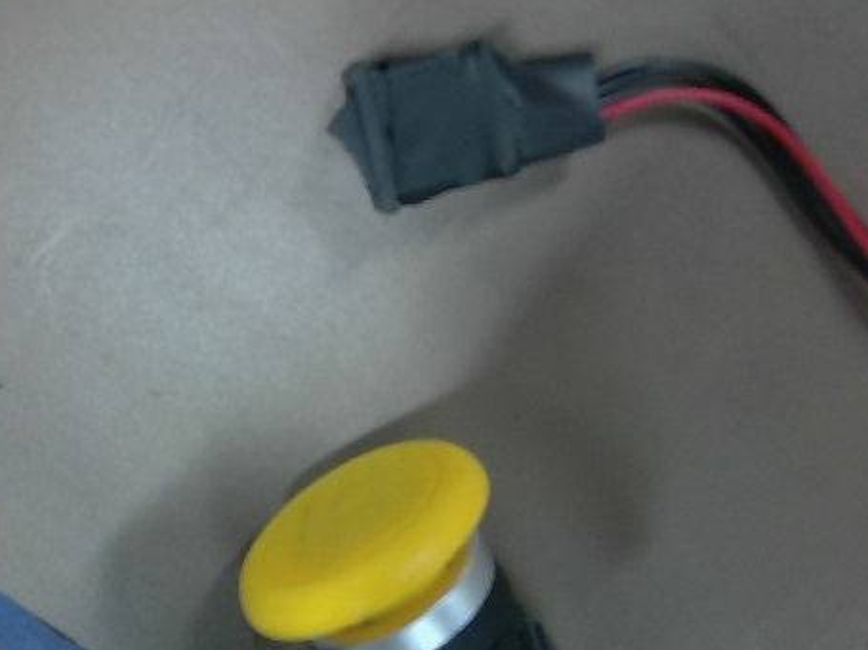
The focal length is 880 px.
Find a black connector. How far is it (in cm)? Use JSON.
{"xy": [435, 122], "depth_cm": 12.4}
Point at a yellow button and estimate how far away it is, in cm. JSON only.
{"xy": [372, 536], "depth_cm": 11.7}
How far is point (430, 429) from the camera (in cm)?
15.0
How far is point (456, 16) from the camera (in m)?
0.134
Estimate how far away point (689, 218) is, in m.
0.143
